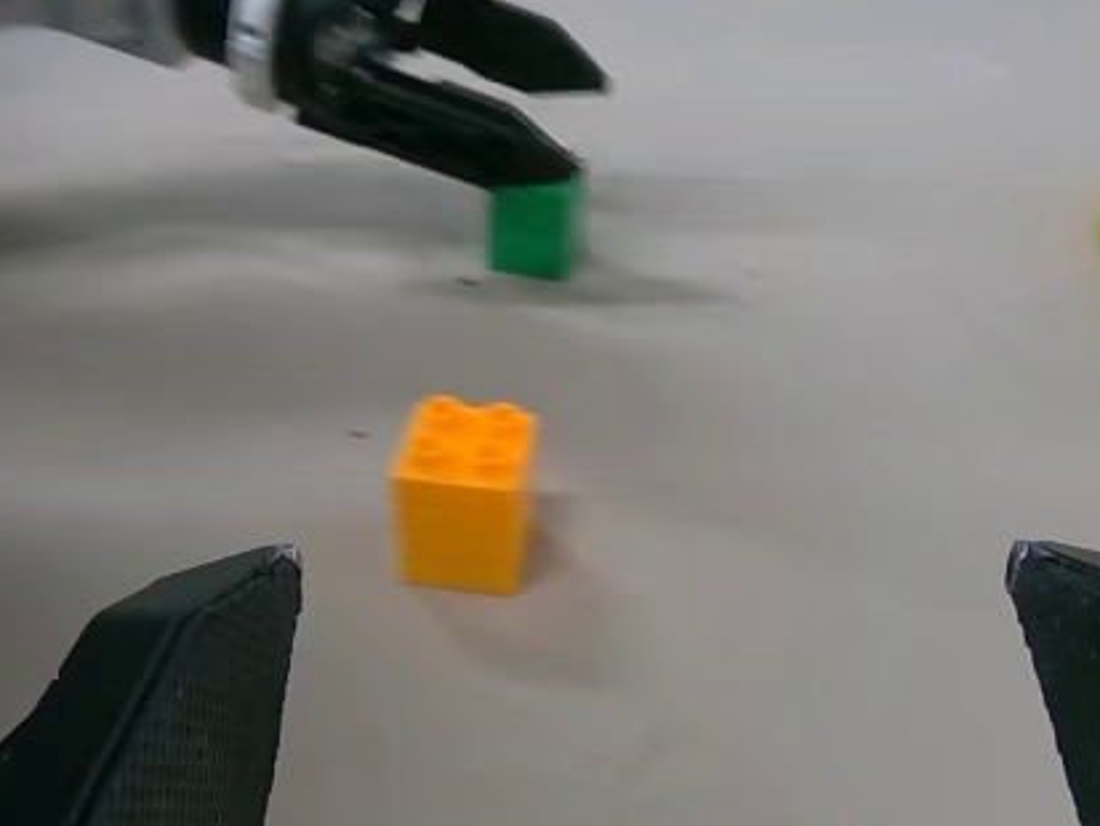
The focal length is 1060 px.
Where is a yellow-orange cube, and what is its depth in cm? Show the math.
Position in the image: (467, 491)
Opposite edges: (459, 589), (465, 403)
Apparent size = √((465 - 459)² + (589 - 403)²) = 186 px
Real size ≈ 4.6 cm
Depth = focal length × real size / apparent size = 1060 × 4.6 / 186 = 26.2 cm
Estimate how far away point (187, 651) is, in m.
0.073
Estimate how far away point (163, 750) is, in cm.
6.8
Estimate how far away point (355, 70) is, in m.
0.325
